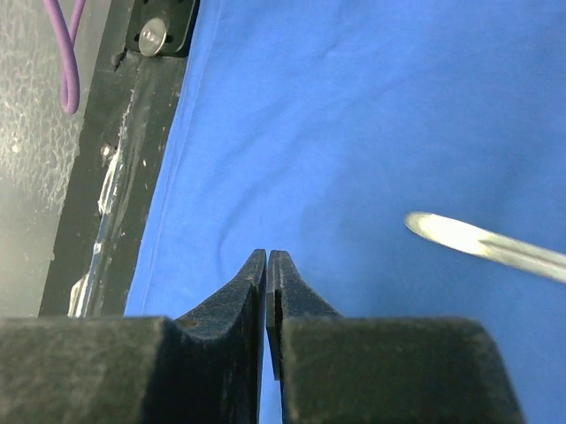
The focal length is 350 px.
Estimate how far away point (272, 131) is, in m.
0.212
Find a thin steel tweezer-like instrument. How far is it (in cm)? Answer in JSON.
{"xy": [461, 236], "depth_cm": 15.5}
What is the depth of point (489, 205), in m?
0.151
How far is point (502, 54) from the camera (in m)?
0.153
